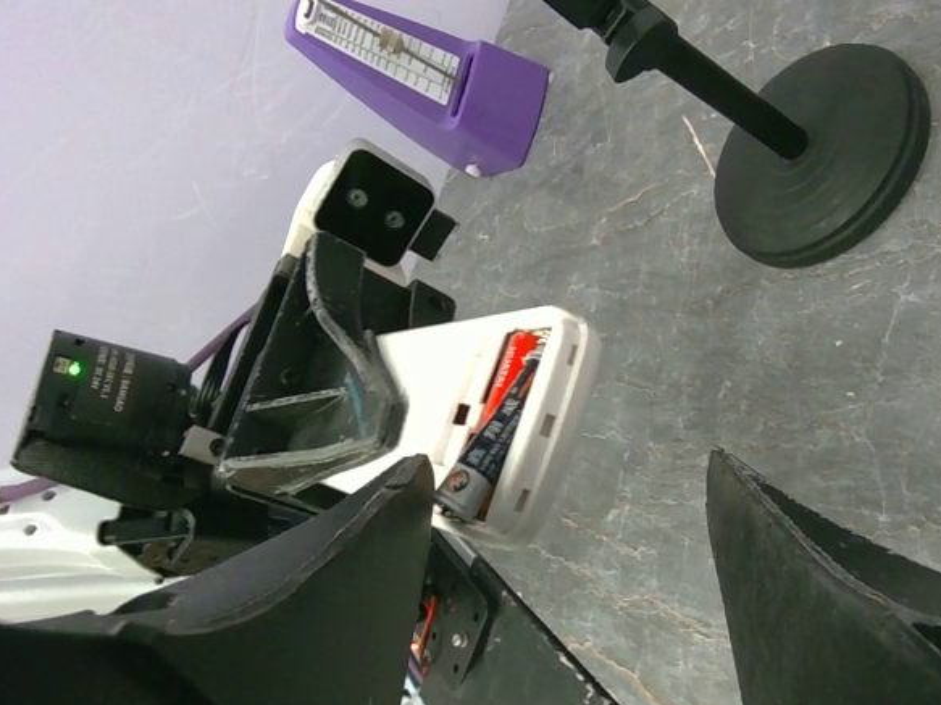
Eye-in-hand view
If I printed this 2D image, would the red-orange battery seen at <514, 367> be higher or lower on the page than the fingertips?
The red-orange battery seen at <514, 367> is higher in the 2D image.
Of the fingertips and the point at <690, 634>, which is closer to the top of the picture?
The fingertips are closer to the top edge than the point at <690, 634>.
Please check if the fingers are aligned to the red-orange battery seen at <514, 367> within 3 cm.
yes
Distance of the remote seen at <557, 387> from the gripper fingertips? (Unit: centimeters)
Something like 1.8 cm.
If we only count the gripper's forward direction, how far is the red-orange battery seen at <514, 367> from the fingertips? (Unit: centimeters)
Something like 2.5 cm.
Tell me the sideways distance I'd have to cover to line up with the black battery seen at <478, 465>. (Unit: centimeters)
My estimate is 1.9 cm left.
